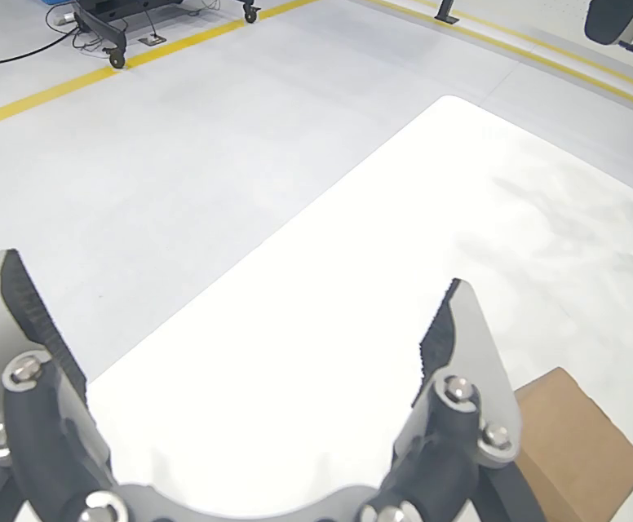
Does the camera see the carton at (575, 454) at a greater distance than the spot at (391, 329)?
(1) Yes (2) No
(2)
The spot at (227, 44) vs the spot at (61, 473): is the first one nearer the camera?
(1) Yes (2) No
(2)
What's the range from the camera to the spot at (67, 130)?
(1) 2.2 ft (2) 1.0 ft (3) 4.6 ft
(3)
